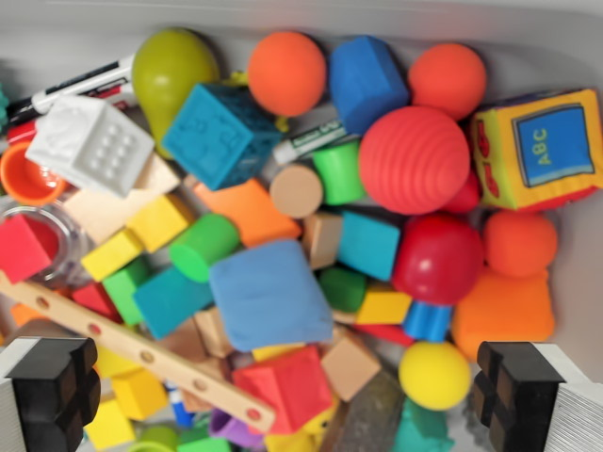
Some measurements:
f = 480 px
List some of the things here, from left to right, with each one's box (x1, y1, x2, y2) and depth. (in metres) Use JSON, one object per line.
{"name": "wooden strip with holes", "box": [0, 271, 275, 432], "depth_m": 0.396}
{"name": "red wooden cube", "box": [0, 214, 58, 283], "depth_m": 0.392}
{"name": "dry erase marker", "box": [8, 56, 134, 125], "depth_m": 0.384}
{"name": "white dotted cube", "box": [25, 96, 154, 197], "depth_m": 0.342}
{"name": "red wooden cube", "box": [73, 282, 122, 323], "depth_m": 0.401}
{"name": "blue fabric cube", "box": [134, 266, 213, 339], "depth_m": 0.400}
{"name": "blue fabric cube", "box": [163, 85, 282, 190], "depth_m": 0.332}
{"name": "green cylinder block", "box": [169, 214, 240, 282], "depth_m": 0.390}
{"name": "colorful ABC cloth block", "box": [210, 240, 333, 351], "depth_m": 0.354}
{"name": "red wooden cube", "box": [233, 346, 333, 435], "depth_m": 0.393}
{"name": "orange ball", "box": [248, 32, 327, 117], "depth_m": 0.339}
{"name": "dry erase marker", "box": [272, 120, 348, 165], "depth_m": 0.401}
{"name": "green cylinder block", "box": [313, 140, 367, 205], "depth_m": 0.383}
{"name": "blue fabric cube", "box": [329, 36, 409, 135], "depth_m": 0.348}
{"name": "blue fabric cube", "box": [337, 212, 400, 281], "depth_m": 0.398}
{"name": "red ridged ball", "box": [360, 106, 470, 215], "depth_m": 0.329}
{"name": "yellow ball", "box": [399, 342, 471, 411], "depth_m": 0.421}
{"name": "orange ball", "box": [408, 43, 487, 121], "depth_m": 0.359}
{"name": "colorful ABC cloth block", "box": [470, 89, 603, 210], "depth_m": 0.351}
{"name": "orange ball", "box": [483, 211, 558, 277], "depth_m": 0.396}

